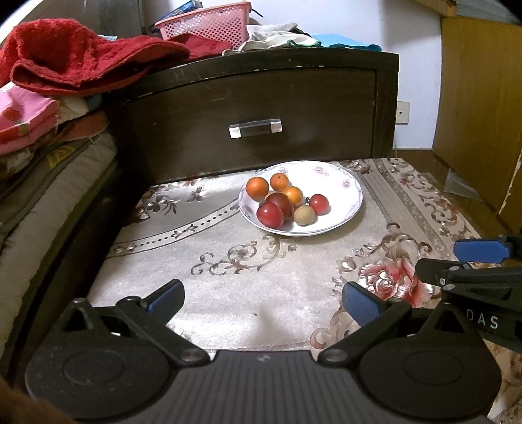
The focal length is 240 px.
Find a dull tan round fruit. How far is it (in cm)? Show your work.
Pixel: (303, 215)
Endpoints: (294, 220), (314, 211)
Size in the image = sqrt((314 - 294)^2 + (220 - 211)^2) = 22 px
Actual size: about 2.9 cm
Depth = focal length * actual size / size in the image = 240 * 2.9 / 22 = 31.6 cm
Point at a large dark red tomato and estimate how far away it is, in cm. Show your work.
Pixel: (269, 214)
Endpoints: (260, 205), (280, 225)
Size in the image = sqrt((280 - 260)^2 + (225 - 205)^2) = 28 px
Actual size: about 3.4 cm
Depth = focal length * actual size / size in the image = 240 * 3.4 / 28 = 29.1 cm
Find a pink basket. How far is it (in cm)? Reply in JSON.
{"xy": [225, 22], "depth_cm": 42.5}
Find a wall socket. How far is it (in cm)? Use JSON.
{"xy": [403, 106], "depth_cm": 70.4}
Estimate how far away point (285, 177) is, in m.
0.379
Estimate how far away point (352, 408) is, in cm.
3.9
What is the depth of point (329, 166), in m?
0.382
